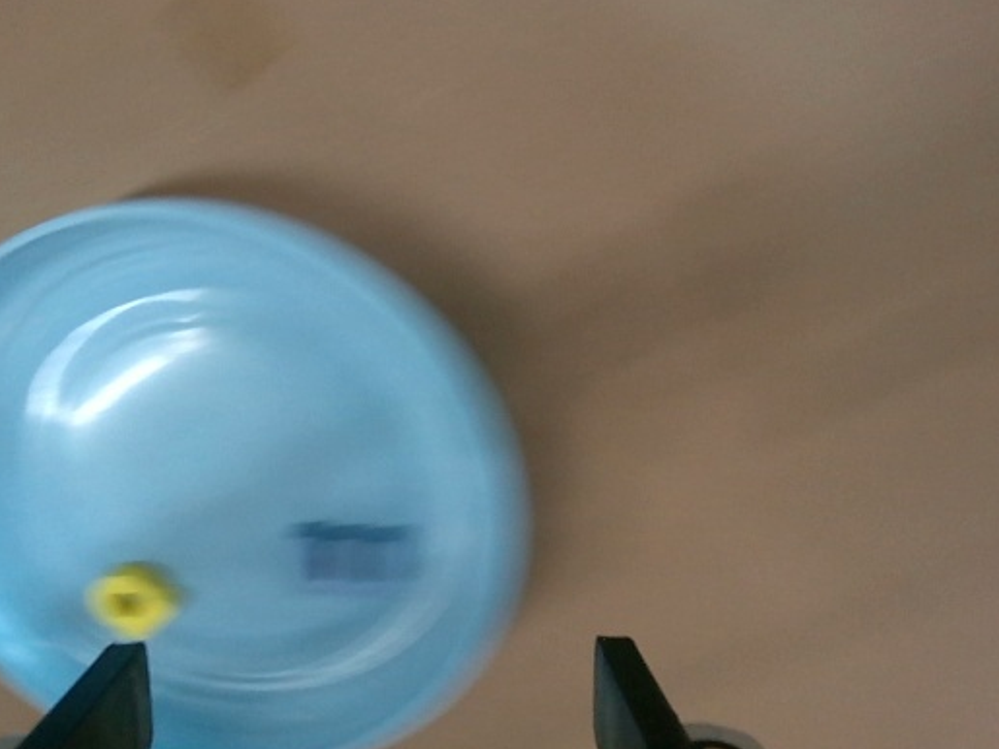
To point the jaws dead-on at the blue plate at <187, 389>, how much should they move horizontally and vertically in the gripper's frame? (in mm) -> left by 65, then up by 49
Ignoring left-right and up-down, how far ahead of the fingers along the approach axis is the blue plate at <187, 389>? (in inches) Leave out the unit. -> 3.2
